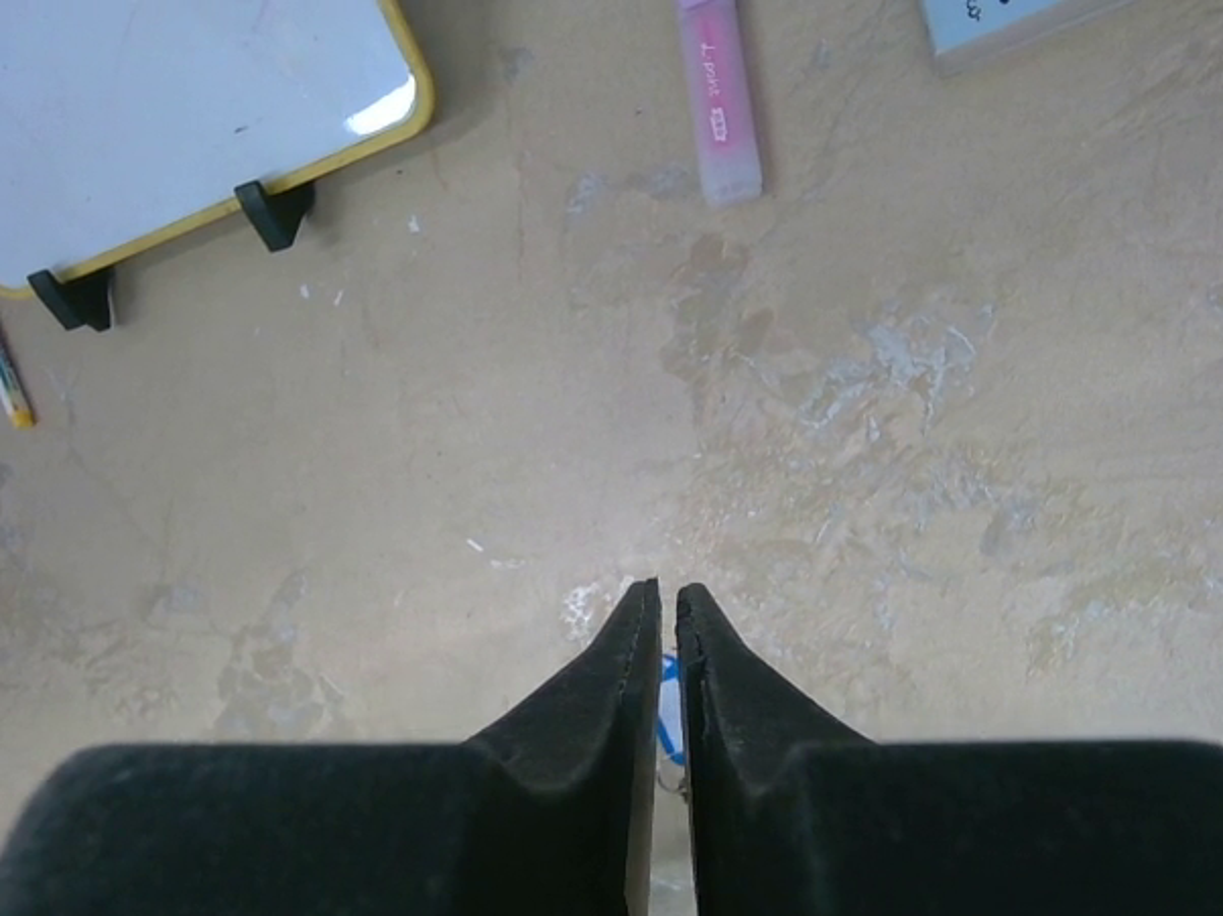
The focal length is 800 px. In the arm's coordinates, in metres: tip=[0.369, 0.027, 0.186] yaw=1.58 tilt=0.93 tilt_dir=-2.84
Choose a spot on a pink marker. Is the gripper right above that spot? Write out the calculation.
Pink marker: at (724, 143)
Where the gripper would land: (826, 531)
Error right in the picture ~ -0.034 m
Error up in the picture ~ 0.147 m
Picture right, in the arm's axes = (cos(yaw), sin(yaw)) = (cos(1.58), sin(1.58)) = (-0.009, 1.000)
Picture up, in the arm's axes = (-sin(yaw), cos(yaw)) = (-1.000, -0.009)
Move = error right * picture right + error up * picture up = -0.034 * (-0.009, 1.000) + 0.147 * (-1.000, -0.009) = (-0.147, -0.035) m
Target = tip + move = (0.369, 0.027) + (-0.147, -0.035) = (0.222, -0.008) m
Distance to move = sqrt((-0.147)**2 + (-0.035)**2) = 0.151 m
Lined up (within 0.02 m)? 0.151 >= 0.02, so no
